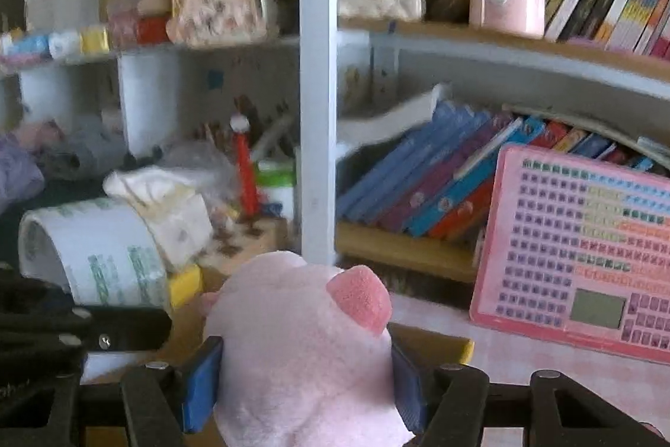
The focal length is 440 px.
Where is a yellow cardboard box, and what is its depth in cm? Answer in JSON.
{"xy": [185, 284], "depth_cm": 36.7}
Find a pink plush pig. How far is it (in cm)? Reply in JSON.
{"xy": [310, 355], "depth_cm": 11.2}
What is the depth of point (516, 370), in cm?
41.5
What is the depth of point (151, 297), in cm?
18.0
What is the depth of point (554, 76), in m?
0.57
